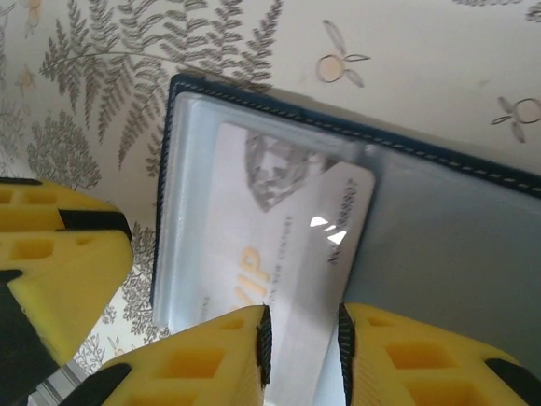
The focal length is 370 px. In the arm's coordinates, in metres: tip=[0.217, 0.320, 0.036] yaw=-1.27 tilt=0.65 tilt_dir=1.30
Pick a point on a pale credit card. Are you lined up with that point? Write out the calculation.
Pale credit card: pixel (298, 229)
Spot straight below the gripper: (331, 300)
Offset right in the picture ≈ -0.011 m
Offset up in the picture ≈ 0.020 m
Picture right, in the arm's axes = (cos(yaw), sin(yaw)) = (cos(-1.27), sin(-1.27)) = (0.296, -0.955)
Picture up, in the arm's axes = (-sin(yaw), cos(yaw)) = (0.955, 0.296)
Move = offset right × picture right + offset up × picture up = -0.011 × (0.296, -0.955) + 0.020 × (0.955, 0.296) = (0.016, 0.016) m
New position = tip + move = (0.217, 0.320) + (0.016, 0.016) = (0.233, 0.336) m
Distance to move = √(0.016² + 0.016²) = 0.023 m
Lined up (within 0.02 m)? 0.023 ≥ 0.02, so no
